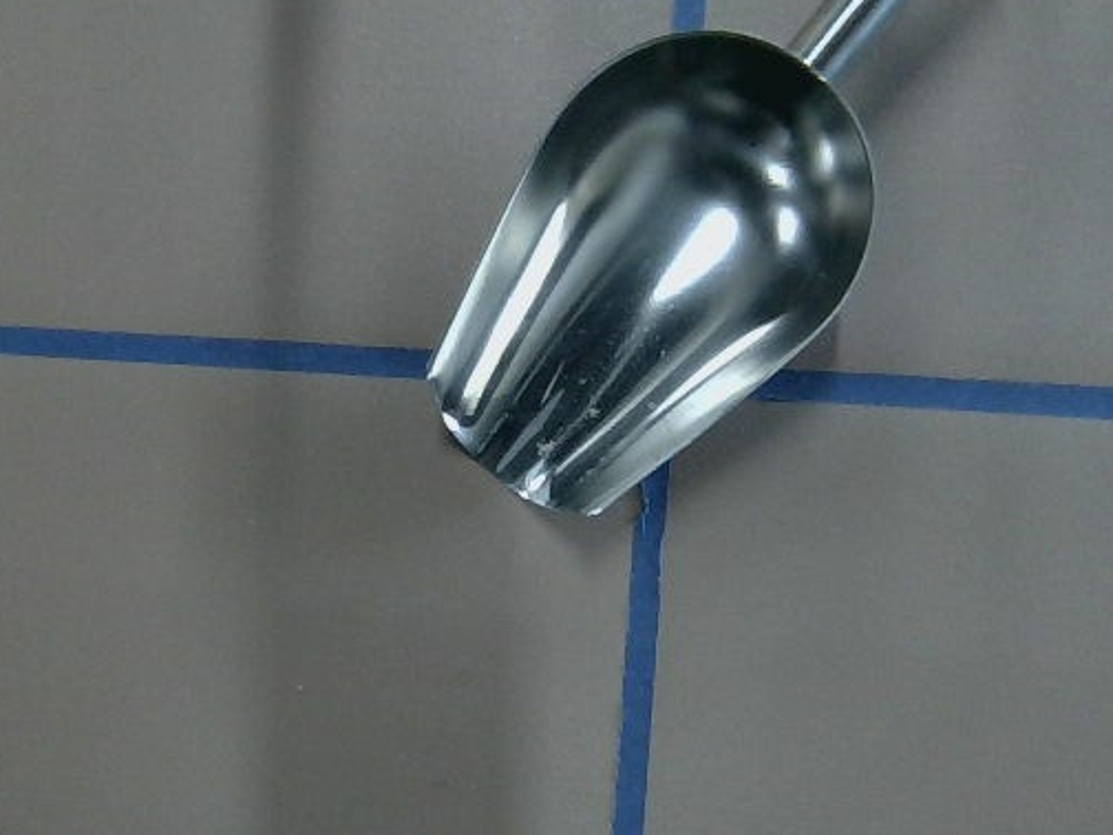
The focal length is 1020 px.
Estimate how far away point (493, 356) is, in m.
0.319
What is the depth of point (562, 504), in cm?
32.0
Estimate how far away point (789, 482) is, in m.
0.326
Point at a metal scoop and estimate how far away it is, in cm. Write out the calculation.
Location: (683, 233)
Opposite edges: (556, 124), (851, 280)
Size in the image = √((851 - 556)² + (280 - 124)²) = 334 px
Real size ≈ 9.5 cm
Distance = focal length × real size / size in the image = 1020 × 9.5 / 334 = 29.0 cm
